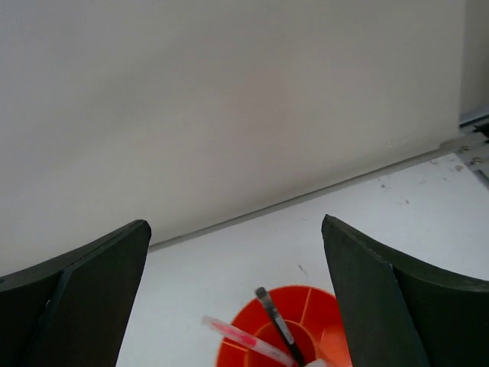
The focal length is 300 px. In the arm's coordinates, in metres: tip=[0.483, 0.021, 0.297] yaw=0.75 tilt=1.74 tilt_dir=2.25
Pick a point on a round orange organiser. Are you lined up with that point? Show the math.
Round orange organiser: pixel (317, 295)
Where the gripper would land, going straight down: (319, 345)
Error right in the picture ≈ 0.002 m
Error up in the picture ≈ 0.056 m
Picture right, in the arm's axes = (cos(yaw), sin(yaw)) = (cos(0.75), sin(0.75)) = (0.732, 0.682)
Picture up, in the arm's axes = (-sin(yaw), cos(yaw)) = (-0.682, 0.732)
Move = error right · picture right + error up · picture up = 0.002 · (0.732, 0.682) + 0.056 · (-0.682, 0.732) = (-0.037, 0.042) m
Target = tip + move = (0.483, 0.021) + (-0.037, 0.042) = (0.446, 0.063) m
Length of the move = √((-0.037)² + 0.042²) = 0.056 m
Lined up (within 0.02 m)? 0.056 ≥ 0.02, so no
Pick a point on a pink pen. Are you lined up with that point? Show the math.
Pink pen: pixel (237, 336)
Where the gripper would land, going straight down: (319, 345)
Error right in the picture ≈ -0.060 m
Error up in the picture ≈ 0.007 m
Picture right, in the arm's axes = (cos(yaw), sin(yaw)) = (cos(0.75), sin(0.75)) = (0.732, 0.682)
Picture up, in the arm's axes = (-sin(yaw), cos(yaw)) = (-0.682, 0.732)
Move = error right · picture right + error up · picture up = -0.060 · (0.732, 0.682) + 0.007 · (-0.682, 0.732) = (-0.049, -0.036) m
Target = tip + move = (0.483, 0.021) + (-0.049, -0.036) = (0.434, -0.015) m
Length of the move = √((-0.049)² + (-0.036)²) = 0.061 m
Lined up (within 0.02 m)? 0.061 ≥ 0.02, so no
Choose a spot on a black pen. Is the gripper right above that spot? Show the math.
Black pen: pixel (279, 325)
Where the gripper would land, going straight down: (319, 345)
Error right in the picture ≈ -0.030 m
Error up in the picture ≈ 0.018 m
Picture right, in the arm's axes = (cos(yaw), sin(yaw)) = (cos(0.75), sin(0.75)) = (0.732, 0.682)
Picture up, in the arm's axes = (-sin(yaw), cos(yaw)) = (-0.682, 0.732)
Move = error right · picture right + error up · picture up = -0.030 · (0.732, 0.682) + 0.018 · (-0.682, 0.732) = (-0.034, -0.007) m
Target = tip + move = (0.483, 0.021) + (-0.034, -0.007) = (0.449, 0.014) m
Length of the move = √((-0.034)² + (-0.007)²) = 0.035 m
Lined up (within 0.02 m)? 0.035 ≥ 0.02, so no
